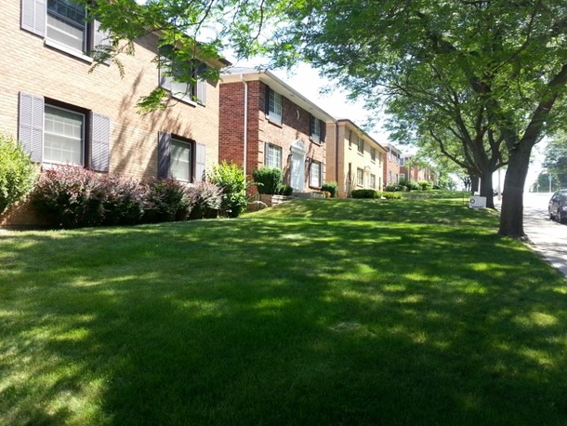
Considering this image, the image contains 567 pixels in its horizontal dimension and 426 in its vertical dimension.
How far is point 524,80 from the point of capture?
8333mm

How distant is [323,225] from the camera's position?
1213 cm

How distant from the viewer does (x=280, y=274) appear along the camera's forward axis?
572 centimetres

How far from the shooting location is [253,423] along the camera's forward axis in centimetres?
245

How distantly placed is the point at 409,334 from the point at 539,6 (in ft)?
14.3

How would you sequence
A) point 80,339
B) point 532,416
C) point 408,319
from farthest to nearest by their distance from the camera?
point 408,319
point 80,339
point 532,416

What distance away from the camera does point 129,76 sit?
40.9 feet

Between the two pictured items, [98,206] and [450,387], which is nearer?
[450,387]

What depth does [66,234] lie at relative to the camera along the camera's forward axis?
8160 millimetres

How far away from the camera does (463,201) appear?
94.4ft

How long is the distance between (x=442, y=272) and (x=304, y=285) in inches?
88.5

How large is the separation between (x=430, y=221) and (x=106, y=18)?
44.3ft

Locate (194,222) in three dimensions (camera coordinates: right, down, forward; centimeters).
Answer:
(-236, 26, 1179)

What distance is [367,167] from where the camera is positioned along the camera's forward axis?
39.6 meters

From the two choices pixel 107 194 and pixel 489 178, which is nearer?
pixel 107 194

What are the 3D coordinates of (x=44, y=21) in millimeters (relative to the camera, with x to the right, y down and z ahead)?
(-5326, -4249, 9805)

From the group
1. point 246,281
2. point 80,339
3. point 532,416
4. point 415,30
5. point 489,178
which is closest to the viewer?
point 532,416

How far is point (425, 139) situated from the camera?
2988cm

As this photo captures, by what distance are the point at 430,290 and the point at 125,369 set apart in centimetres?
356

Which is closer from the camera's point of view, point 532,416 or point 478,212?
point 532,416

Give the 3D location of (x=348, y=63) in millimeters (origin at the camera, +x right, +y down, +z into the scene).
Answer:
(1272, -2941, 8778)

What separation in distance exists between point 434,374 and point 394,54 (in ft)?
28.5

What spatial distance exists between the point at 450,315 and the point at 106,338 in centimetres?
311
